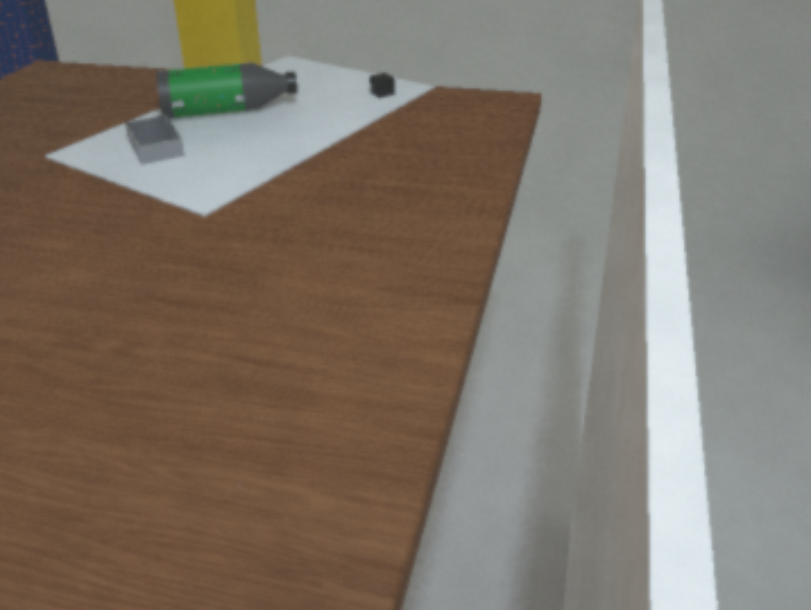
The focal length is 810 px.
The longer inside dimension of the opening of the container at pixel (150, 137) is 3 in.
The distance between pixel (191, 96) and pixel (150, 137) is 3 in.
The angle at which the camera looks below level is 35°.
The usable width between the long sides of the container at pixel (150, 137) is 2 in.
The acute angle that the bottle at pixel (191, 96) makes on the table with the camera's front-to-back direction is 78°.
